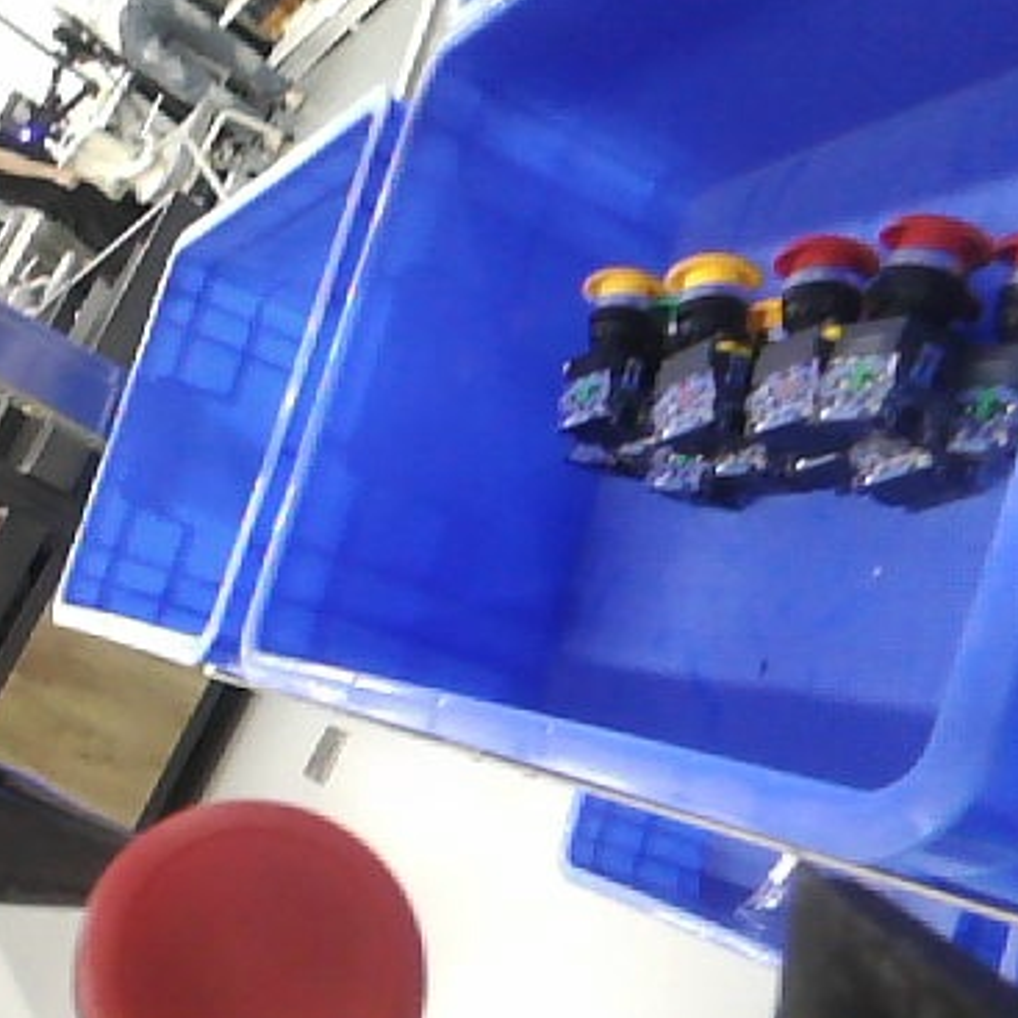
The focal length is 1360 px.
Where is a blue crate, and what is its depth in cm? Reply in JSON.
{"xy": [217, 403], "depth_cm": 111.4}
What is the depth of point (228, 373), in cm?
111.5
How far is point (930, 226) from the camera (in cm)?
47.0
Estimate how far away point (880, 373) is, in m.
0.465
